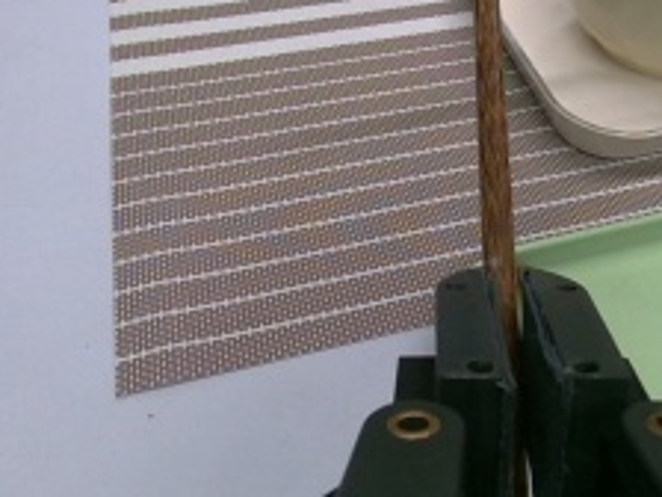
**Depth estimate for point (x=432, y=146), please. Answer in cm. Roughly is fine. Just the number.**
25

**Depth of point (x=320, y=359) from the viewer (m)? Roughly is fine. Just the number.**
0.20

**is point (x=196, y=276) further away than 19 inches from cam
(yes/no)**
No

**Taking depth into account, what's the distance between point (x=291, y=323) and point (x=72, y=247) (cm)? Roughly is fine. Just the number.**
8

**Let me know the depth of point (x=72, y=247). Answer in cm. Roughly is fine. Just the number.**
24

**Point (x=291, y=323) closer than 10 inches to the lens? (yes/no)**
Yes

